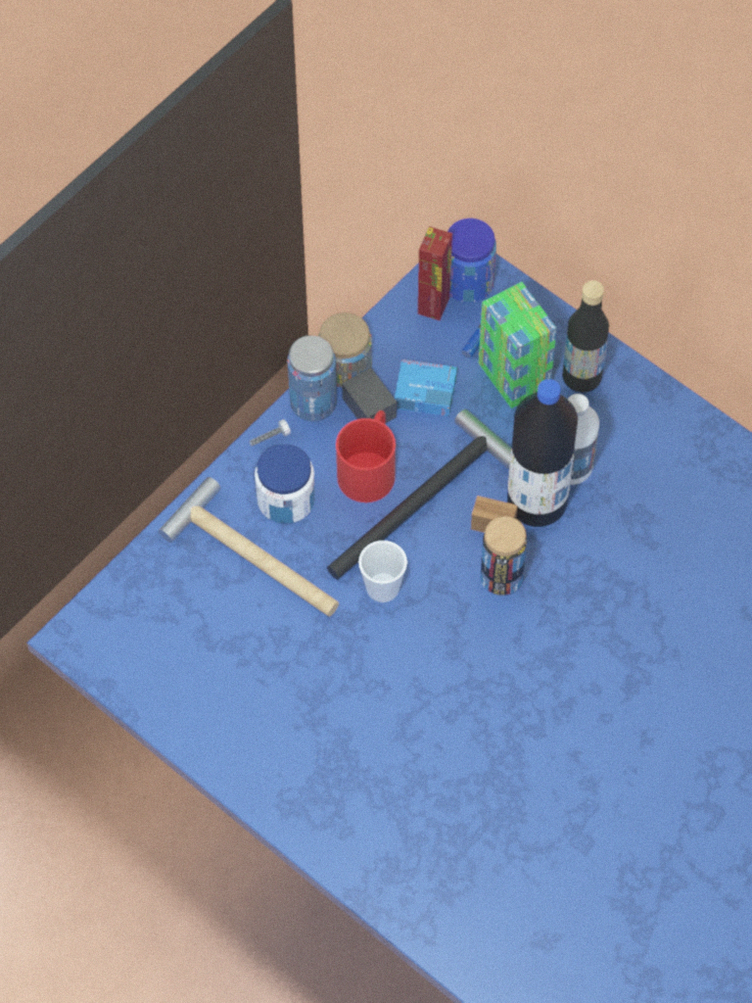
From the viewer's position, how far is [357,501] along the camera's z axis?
3.689m

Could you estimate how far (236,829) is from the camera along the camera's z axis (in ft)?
13.746

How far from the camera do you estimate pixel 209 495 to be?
3673 millimetres

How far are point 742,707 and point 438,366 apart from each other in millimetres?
683

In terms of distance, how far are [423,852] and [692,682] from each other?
455 millimetres

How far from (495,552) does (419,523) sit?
0.197 m

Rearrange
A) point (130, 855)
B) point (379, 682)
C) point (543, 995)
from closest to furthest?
point (543, 995)
point (379, 682)
point (130, 855)

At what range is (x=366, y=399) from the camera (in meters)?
3.722

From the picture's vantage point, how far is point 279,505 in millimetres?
3623

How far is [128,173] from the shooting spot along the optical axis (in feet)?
12.251

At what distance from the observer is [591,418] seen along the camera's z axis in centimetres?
359.6

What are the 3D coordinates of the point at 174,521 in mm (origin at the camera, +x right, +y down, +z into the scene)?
(-289, 29, 3647)

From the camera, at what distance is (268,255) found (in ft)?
14.065

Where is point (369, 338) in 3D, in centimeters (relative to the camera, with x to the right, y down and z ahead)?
(-0.9, -24.0, 373.5)

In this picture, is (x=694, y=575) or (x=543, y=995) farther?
(x=694, y=575)

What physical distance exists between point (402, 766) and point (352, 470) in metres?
0.433

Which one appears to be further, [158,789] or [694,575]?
[158,789]
